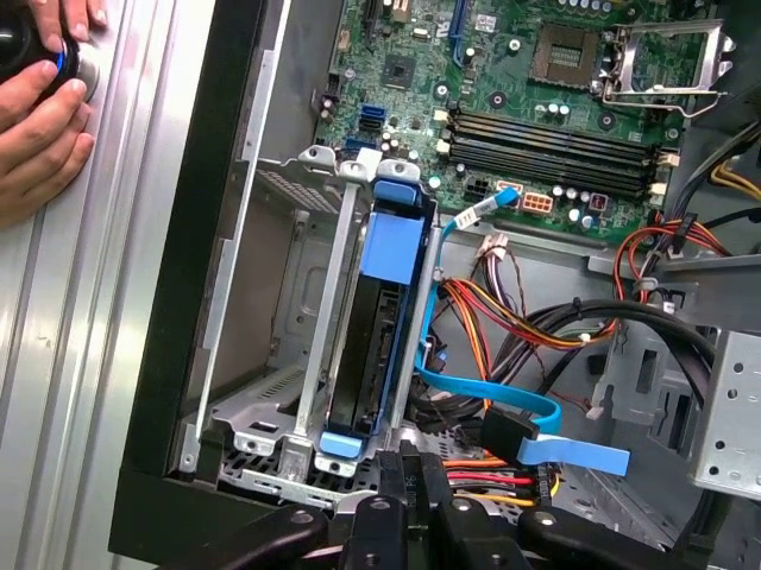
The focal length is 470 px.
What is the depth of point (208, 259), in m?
0.181
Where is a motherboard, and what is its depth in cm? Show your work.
Location: (479, 92)
Endpoints: (331, 71), (682, 125)
Size in pixels = √((682 - 331)² + (125 - 71)²) = 355 px
Physical size ≈ 24.2 cm
Depth = focal length · physical size / size in pixels = 470 · 24.2 / 355 = 32.0 cm
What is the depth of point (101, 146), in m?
0.367
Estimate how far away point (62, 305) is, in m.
0.371
